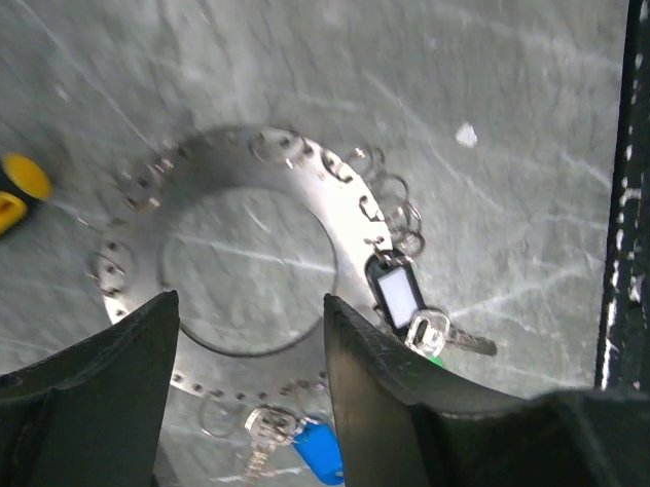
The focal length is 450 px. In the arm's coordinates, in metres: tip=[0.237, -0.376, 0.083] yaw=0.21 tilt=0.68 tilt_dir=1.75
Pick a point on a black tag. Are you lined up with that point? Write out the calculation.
Black tag: at (398, 293)
Where the gripper would land if lowered vertically: (252, 256)
Gap right in the image ≈ 0.072 m
Gap up in the image ≈ -0.018 m
Image right, in the arm's axes = (cos(yaw), sin(yaw)) = (cos(0.21), sin(0.21)) = (0.978, 0.208)
Image up, in the arm's axes = (-sin(yaw), cos(yaw)) = (-0.208, 0.978)
Move = gap right * image right + gap up * image up = 0.072 * (0.978, 0.208) + (-0.018) * (-0.208, 0.978) = (0.074, -0.003) m
New position = tip + move = (0.237, -0.376) + (0.074, -0.003) = (0.311, -0.379) m
Distance to move = sqrt(0.074^2 + (-0.003)^2) = 0.074 m
Lined up (within 0.02 m)? 0.074 >= 0.02, so no
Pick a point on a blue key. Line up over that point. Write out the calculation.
Blue key: at (317, 452)
Where the gripper would land if lowered vertically: (252, 256)
Gap right in the image ≈ 0.034 m
Gap up in the image ≈ -0.108 m
Image right, in the arm's axes = (cos(yaw), sin(yaw)) = (cos(0.21), sin(0.21)) = (0.978, 0.208)
Image up, in the arm's axes = (-sin(yaw), cos(yaw)) = (-0.208, 0.978)
Move = gap right * image right + gap up * image up = 0.034 * (0.978, 0.208) + (-0.108) * (-0.208, 0.978) = (0.056, -0.099) m
New position = tip + move = (0.237, -0.376) + (0.056, -0.099) = (0.293, -0.475) m
Distance to move = sqrt(0.056^2 + (-0.099)^2) = 0.114 m
Lined up already (within 0.02 m)? 0.114 >= 0.02, so no
